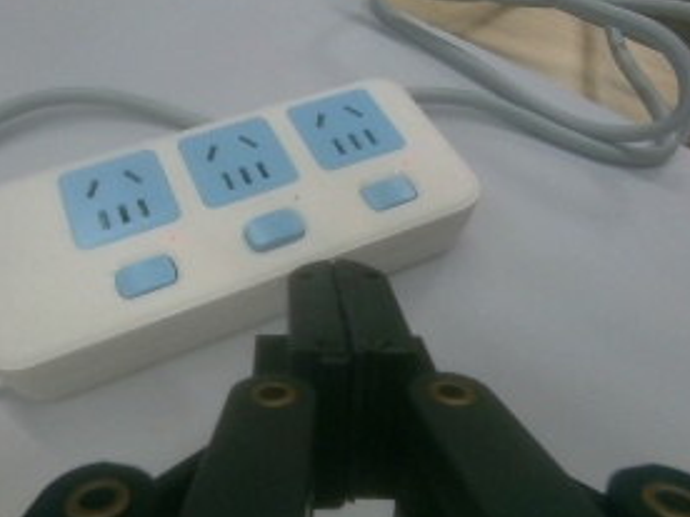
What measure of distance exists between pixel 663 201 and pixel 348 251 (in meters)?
0.150

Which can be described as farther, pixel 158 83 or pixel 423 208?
pixel 158 83

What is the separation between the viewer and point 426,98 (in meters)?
0.249

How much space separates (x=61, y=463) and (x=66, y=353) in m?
0.037

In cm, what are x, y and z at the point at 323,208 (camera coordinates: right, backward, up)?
(-0.7, -18.2, 1.7)

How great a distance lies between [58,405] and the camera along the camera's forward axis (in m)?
0.163

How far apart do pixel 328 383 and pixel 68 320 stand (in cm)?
10.3

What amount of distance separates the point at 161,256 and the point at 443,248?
4.07 inches

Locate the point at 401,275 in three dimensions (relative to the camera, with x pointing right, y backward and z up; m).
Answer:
(0.020, -0.206, -0.007)

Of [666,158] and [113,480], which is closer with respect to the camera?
[113,480]

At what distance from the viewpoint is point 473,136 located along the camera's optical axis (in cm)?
25.2

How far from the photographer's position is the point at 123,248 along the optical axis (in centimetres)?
16.3

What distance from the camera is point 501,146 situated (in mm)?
251

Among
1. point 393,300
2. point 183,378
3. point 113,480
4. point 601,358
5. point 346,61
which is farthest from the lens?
point 346,61

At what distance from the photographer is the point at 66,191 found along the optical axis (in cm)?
17.3

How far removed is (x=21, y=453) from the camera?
154 millimetres

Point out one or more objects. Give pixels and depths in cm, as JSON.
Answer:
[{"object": "power strip", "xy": [218, 233], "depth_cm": 17.1}]

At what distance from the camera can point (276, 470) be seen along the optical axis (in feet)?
0.188
